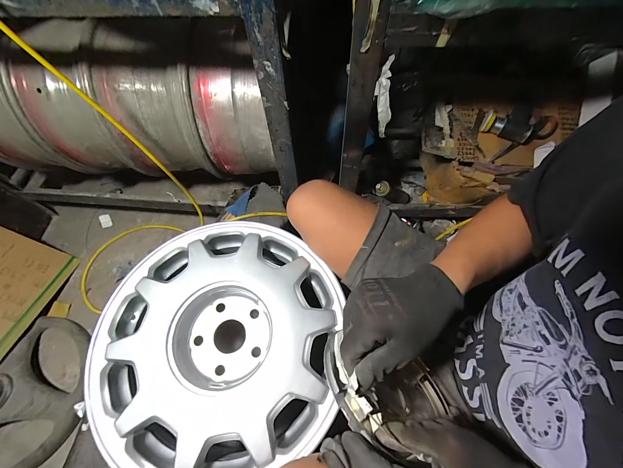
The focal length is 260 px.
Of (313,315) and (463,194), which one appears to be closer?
(313,315)

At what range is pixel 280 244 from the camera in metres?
0.54

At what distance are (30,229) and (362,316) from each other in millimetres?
1334

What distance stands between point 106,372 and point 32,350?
2.078ft

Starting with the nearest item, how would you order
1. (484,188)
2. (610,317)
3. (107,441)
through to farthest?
(610,317), (107,441), (484,188)

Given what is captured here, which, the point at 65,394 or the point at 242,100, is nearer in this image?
the point at 242,100

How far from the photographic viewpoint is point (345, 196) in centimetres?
45.0

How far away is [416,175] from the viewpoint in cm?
102.2

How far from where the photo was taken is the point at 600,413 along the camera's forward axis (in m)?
0.19

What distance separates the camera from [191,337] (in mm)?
480

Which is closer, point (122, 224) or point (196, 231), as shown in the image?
point (196, 231)

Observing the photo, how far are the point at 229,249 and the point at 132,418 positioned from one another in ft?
1.02

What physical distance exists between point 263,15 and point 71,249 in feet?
3.65

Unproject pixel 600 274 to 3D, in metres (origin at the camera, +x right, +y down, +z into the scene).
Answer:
(0.213, 0.030, 0.193)

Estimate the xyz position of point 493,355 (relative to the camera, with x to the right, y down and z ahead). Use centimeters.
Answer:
(21.2, 14.1, 30.5)

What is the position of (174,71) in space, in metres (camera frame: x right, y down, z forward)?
(-0.293, -0.348, 0.561)

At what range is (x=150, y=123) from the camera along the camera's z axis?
62.9 cm

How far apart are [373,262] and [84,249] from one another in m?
1.10

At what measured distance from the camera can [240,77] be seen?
582mm

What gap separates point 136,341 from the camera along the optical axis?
439 mm

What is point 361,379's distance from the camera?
0.816 ft

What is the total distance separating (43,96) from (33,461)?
2.991ft

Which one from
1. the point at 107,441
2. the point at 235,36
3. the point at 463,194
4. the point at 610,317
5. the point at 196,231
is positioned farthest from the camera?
the point at 463,194
